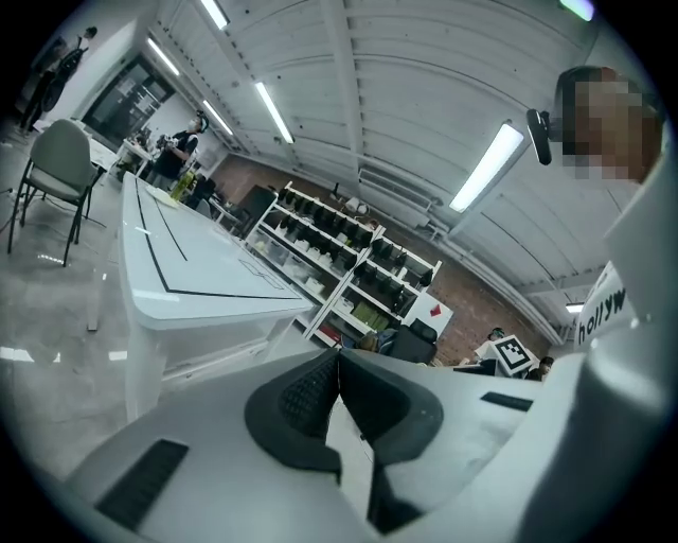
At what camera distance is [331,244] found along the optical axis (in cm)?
247.1

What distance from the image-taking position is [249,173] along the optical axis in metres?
3.912

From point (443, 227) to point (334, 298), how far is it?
222.8cm

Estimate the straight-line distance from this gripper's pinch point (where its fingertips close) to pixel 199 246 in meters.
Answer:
0.485

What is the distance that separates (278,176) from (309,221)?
2.249 m

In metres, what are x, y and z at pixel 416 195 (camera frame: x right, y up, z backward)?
(1.284, 1.237, -2.283)

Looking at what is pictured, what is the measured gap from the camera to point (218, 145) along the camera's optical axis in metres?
3.672

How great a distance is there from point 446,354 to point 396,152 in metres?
3.492

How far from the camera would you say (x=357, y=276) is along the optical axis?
7.643 ft

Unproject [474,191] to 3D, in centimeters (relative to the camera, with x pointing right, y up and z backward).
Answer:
(148.0, 87.7, -131.2)

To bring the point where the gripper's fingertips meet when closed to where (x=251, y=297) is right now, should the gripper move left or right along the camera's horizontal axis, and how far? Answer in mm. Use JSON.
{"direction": "left", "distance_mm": 205}

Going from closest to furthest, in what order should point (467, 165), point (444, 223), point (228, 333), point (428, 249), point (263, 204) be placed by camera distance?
1. point (228, 333)
2. point (467, 165)
3. point (444, 223)
4. point (428, 249)
5. point (263, 204)

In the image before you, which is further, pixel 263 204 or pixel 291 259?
pixel 263 204

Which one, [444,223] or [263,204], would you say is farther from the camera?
[263,204]

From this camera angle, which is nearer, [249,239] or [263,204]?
[249,239]

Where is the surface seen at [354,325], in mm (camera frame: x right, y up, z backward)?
(250, -753, -2228)

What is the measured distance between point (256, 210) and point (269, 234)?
1.108m

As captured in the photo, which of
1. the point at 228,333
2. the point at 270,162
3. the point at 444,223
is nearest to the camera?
the point at 228,333

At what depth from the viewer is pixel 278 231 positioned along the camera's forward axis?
8.893 feet

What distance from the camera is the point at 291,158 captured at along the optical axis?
3575 mm

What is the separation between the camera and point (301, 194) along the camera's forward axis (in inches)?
109.56

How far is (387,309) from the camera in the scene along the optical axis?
214.1 centimetres

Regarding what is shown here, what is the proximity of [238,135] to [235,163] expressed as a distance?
37.34 inches

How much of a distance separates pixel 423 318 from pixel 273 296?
2.210 meters

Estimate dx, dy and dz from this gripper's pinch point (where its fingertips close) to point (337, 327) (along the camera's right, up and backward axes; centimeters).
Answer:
(0.1, -93.5, -270.6)

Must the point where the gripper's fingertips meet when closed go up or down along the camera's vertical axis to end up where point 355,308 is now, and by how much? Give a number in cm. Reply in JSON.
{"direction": "down", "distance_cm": 52.2}

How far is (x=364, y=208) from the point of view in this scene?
259.6cm
